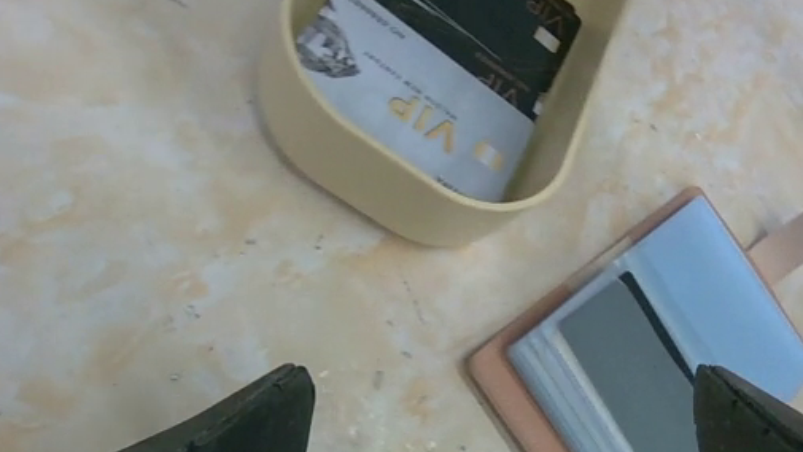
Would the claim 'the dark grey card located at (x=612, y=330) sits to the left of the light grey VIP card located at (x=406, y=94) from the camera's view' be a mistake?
yes

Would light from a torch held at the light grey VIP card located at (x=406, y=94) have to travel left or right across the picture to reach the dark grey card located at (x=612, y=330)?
right

